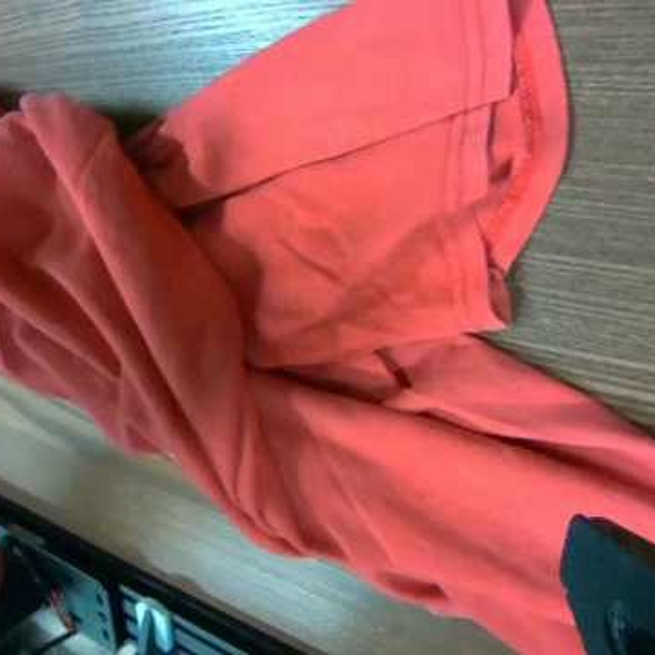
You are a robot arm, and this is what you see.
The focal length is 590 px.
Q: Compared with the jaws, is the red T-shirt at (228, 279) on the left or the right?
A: Left
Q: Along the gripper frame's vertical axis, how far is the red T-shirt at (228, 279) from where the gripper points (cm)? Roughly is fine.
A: Down by 3 centimetres
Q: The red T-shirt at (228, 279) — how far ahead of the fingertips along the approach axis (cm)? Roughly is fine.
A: 20 centimetres
